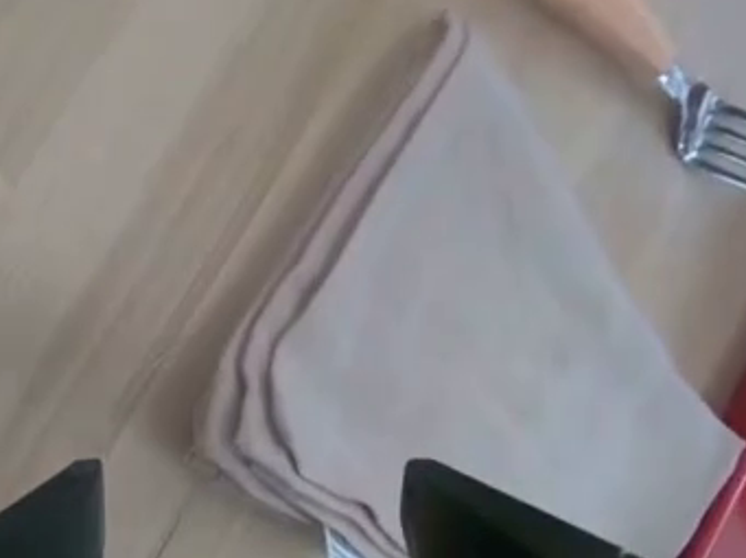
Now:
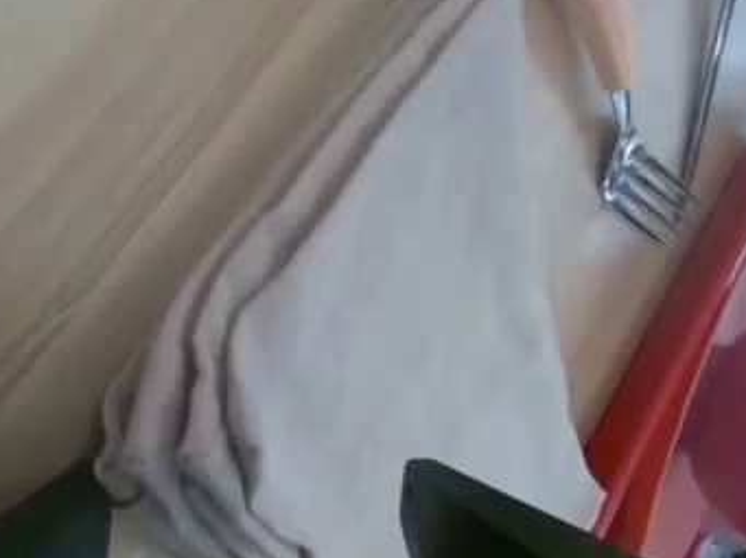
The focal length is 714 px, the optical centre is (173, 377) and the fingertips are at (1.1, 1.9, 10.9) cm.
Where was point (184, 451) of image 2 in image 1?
[238, 442]
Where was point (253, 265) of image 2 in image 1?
[283, 309]
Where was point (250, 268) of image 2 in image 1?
[281, 311]
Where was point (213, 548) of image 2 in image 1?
[284, 507]
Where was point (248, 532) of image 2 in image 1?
[306, 494]
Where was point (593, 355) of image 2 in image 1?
[717, 308]
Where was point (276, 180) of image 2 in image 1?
[296, 247]
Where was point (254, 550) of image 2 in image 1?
[318, 507]
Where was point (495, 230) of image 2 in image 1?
[531, 229]
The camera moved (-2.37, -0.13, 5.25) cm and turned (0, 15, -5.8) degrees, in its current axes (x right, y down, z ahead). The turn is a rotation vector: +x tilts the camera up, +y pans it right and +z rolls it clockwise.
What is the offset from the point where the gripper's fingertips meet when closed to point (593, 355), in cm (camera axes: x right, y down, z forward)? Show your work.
Match in image 1: (717, 308)
Lens distortion: small
With the camera's turn undone = (717, 308) rotated by (0, -15, 5.8) degrees = (469, 357)
Shift in x = 469 - 593 = -124 px
Pixels from centre = 469 - 173 = 296 px
Depth = (focal length * move right - pixels from centre * move ahead) / shift = (714 * (-2.37) - 296 * 5.25) / (-124) = (-1692.18 - 1554) / (-124) = -3246.18 / (-124) = 26.2 cm
Right of the camera = (x - centre x) * depth / focal length = (593 - 173) * 26.2 / 714 = 15.4 cm
Down from the camera = (y - centre y) * depth / focal length = (355 - 377) * 26.2 / 714 = -0.8 cm
Offset = (right, down, depth) - fingertips = (15.4, -0.8, 26.2) - (1.1, 1.9, 10.9) = (14.3, -2.7, 15.3) cm
Between the fingers? no
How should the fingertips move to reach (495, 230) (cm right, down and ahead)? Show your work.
Match in image 1: (531, 229)
Lens distortion: small
With the camera's turn undone = (531, 229) rotated by (0, -15, 5.8) degrees = (332, 267)
Shift in x = 332 - 495 = -163 px
Pixels from centre = 332 - 173 = 159 px
Depth = (focal length * move right - pixels from centre * move ahead) / shift = (714 * (-2.37) - 159 * 5.25) / (-163) = (-1692.18 - 834.75) / (-163) = -2526.93 / (-163) = 15.5 cm
Right of the camera = (x - centre x) * depth / focal length = (495 - 173) * 15.5 / 714 = 7.0 cm
Down from the camera = (y - centre y) * depth / focal length = (230 - 377) * 15.5 / 714 = -3.2 cm
Offset = (right, down, depth) - fingertips = (7.0, -3.2, 15.5) - (1.1, 1.9, 10.9) = (5.9, -5.1, 4.6) cm
Between the fingers? no
